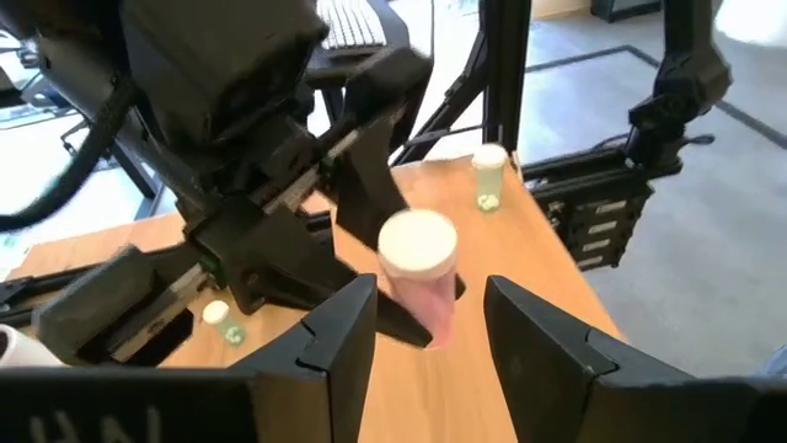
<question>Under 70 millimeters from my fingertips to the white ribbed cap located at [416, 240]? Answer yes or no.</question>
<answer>yes</answer>
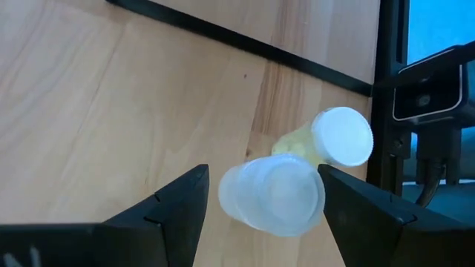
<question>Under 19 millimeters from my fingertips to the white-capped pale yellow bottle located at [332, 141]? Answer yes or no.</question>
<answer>no</answer>
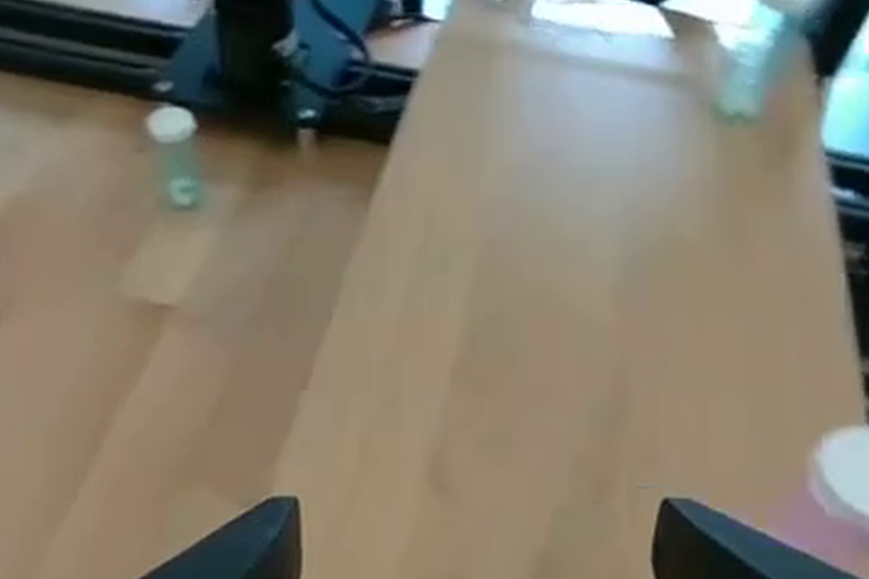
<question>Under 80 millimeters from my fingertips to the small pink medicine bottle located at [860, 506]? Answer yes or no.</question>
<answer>no</answer>
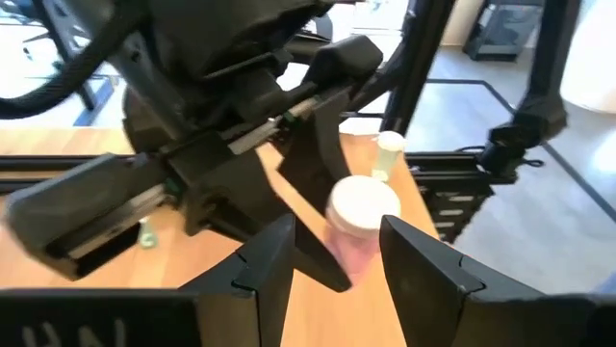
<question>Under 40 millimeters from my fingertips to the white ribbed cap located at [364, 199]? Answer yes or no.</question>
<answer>yes</answer>
